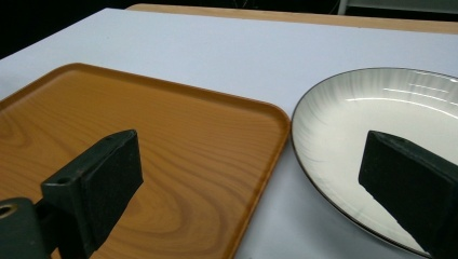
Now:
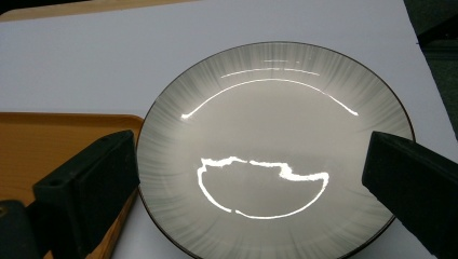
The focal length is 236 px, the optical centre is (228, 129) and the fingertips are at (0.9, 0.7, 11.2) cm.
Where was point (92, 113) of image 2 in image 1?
[230, 94]
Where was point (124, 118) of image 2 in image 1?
[262, 104]
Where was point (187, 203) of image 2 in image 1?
[334, 186]
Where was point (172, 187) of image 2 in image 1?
[315, 170]
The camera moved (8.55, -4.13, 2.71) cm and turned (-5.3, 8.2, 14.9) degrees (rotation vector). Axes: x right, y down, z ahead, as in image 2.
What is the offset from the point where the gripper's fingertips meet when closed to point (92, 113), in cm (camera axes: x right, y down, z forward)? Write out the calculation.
In image 1: (230, 94)
Lens distortion: small
With the camera's turn undone = (230, 94) rotated by (5.3, -8.2, -14.9) degrees = (184, 76)
Parallax in x = 184 - 92 = 92 px
Pixels from centre = 184 - 228 = -44 px
Depth = (focal length * move right - pixels from centre * move ahead) / parallax = (236 * 8.55 - (-44) * 2.71) / 92 = (2017.8 - (-119.24)) / 92 = 2137.04 / 92 = 23.2 cm
Right of the camera ≈ -13.5 cm
Down from the camera ≈ -1.5 cm
Offset = (right, down, depth) - fingertips = (-13.5, -1.5, 23.2) - (0.9, 0.7, 11.2) = (-14.4, -2.2, 12.0) cm
Between the fingers? no
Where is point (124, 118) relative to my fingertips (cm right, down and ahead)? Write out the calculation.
In image 1: (262, 104)
Lens distortion: small
With the camera's turn undone = (262, 104) rotated by (5.3, -8.2, -14.9) degrees = (218, 79)
Parallax in x = 218 - 124 = 94 px
Pixels from centre = 218 - 228 = -10 px
Depth = (focal length * move right - pixels from centre * move ahead) / parallax = (236 * 8.55 - (-10) * 2.71) / 94 = (2017.8 - (-27.1)) / 94 = 2044.9 / 94 = 21.8 cm
Right of the camera = (x - centre x) * depth / focal length = (124 - 228) * 21.8 / 236 = -9.6 cm
Down from the camera = (y - centre y) * depth / focal length = (118 - 129) * 21.8 / 236 = -1.0 cm
Offset = (right, down, depth) - fingertips = (-9.6, -1.0, 21.8) - (0.9, 0.7, 11.2) = (-10.5, -1.7, 10.6) cm
Between the fingers? no
